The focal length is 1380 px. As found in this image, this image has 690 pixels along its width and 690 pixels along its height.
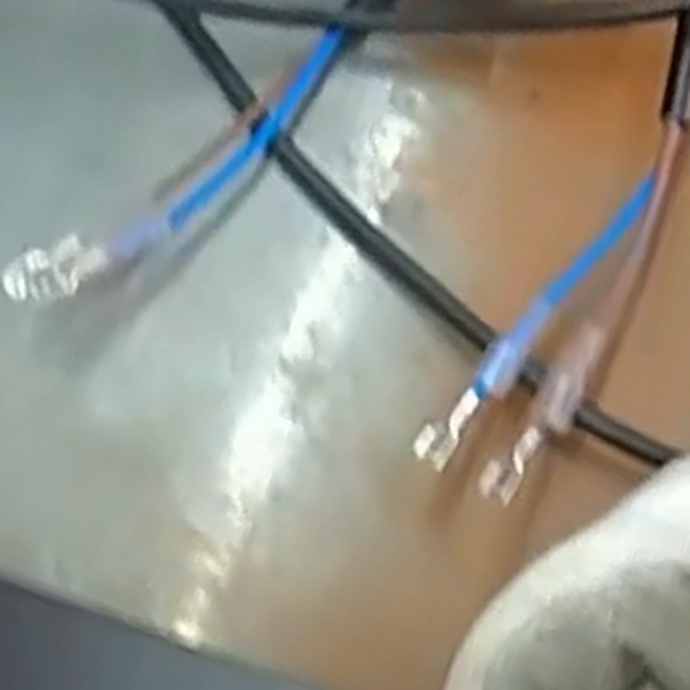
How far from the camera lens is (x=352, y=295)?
34.2 centimetres

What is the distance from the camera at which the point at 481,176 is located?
1.157 feet

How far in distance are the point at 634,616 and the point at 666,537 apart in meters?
0.012

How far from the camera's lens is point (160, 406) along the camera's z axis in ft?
1.096

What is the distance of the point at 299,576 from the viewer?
0.319 metres

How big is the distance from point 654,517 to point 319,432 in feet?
0.427

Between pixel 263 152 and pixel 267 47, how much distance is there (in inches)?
1.73

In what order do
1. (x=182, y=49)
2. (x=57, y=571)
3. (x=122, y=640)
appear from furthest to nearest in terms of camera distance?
(x=182, y=49) > (x=57, y=571) > (x=122, y=640)

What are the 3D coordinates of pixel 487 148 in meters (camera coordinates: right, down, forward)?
(0.037, -0.051, 0.354)

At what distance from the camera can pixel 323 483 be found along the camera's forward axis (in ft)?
1.070

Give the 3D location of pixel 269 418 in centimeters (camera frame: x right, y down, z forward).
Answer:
(-1.8, 1.7, 33.3)

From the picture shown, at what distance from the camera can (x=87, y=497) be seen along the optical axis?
0.326 m

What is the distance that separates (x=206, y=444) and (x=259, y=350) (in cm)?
2.7

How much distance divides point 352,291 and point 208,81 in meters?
0.073

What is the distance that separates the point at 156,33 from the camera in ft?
1.207

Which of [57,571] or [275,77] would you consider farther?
[275,77]

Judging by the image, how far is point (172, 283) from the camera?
0.349m

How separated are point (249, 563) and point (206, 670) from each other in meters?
0.049

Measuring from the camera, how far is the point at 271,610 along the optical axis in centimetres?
31.6

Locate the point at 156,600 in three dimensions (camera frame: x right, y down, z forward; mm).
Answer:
(-42, 56, 317)

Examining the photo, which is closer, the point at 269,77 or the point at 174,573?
the point at 174,573

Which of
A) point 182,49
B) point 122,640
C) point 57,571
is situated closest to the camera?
point 122,640
